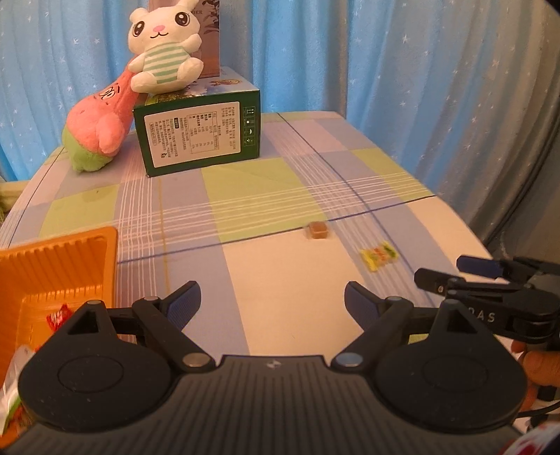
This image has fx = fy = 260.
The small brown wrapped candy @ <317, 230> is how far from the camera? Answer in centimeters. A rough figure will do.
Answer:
Approximately 34cm.
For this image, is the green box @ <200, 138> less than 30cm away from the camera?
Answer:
No.
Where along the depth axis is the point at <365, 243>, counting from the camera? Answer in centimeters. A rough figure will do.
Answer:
The camera is 33cm from the point at <365, 243>.
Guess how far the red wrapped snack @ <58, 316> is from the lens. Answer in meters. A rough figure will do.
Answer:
0.20m.
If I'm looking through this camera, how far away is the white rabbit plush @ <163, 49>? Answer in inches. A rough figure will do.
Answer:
It's 12in away.
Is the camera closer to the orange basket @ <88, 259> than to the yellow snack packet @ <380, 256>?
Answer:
Yes.
